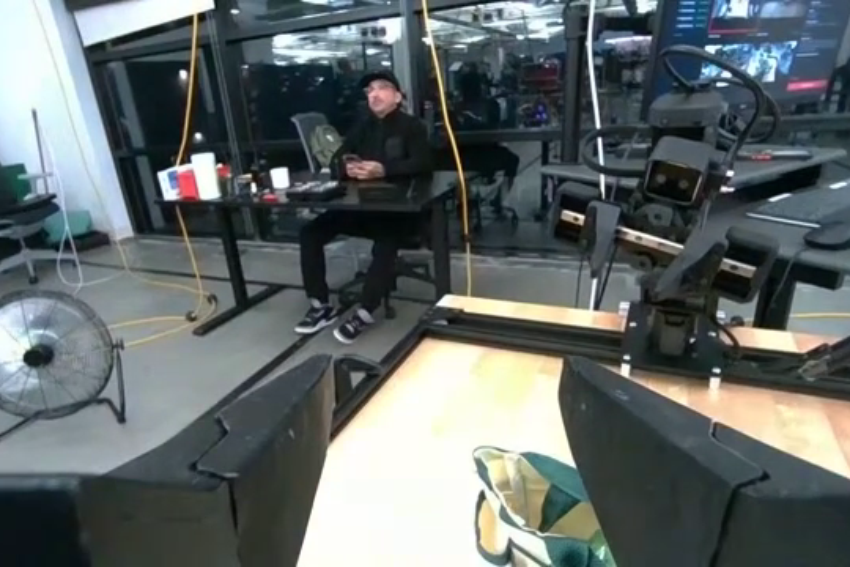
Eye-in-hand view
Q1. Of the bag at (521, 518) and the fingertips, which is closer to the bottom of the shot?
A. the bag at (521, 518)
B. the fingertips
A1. A. the bag at (521, 518)

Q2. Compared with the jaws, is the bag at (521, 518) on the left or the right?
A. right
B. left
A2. A. right

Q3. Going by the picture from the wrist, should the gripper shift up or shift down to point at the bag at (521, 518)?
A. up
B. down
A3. B. down

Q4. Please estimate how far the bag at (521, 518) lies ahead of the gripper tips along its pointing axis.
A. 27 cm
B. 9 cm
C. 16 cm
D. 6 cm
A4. C. 16 cm

